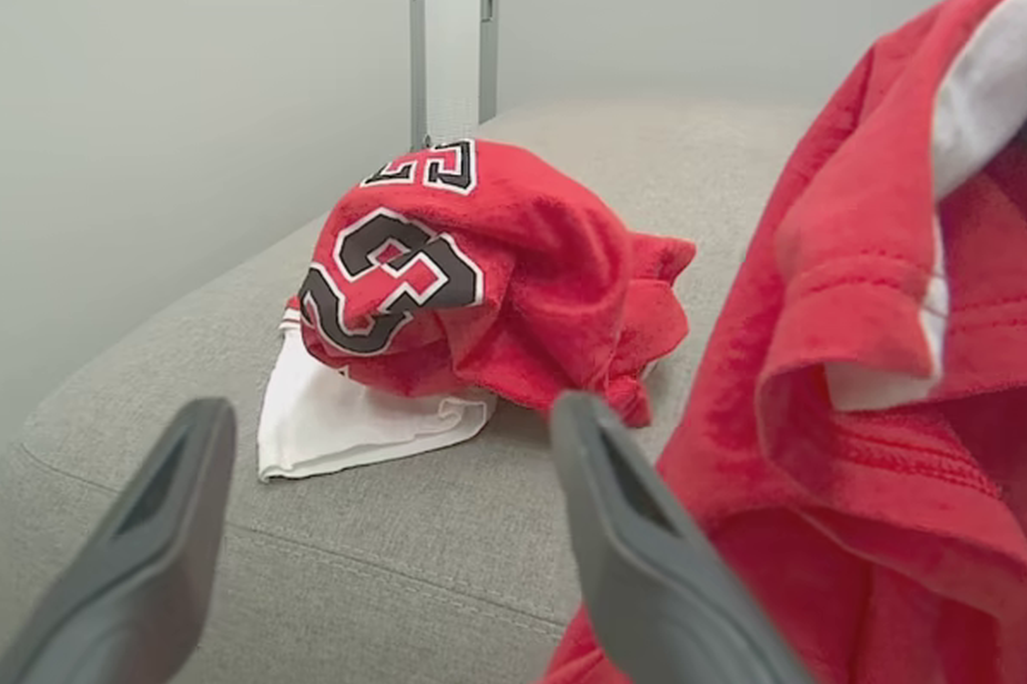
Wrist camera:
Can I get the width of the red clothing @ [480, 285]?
10.3 centimeters

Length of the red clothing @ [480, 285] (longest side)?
16.1 centimeters.

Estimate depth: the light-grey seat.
About 34.3 centimeters.

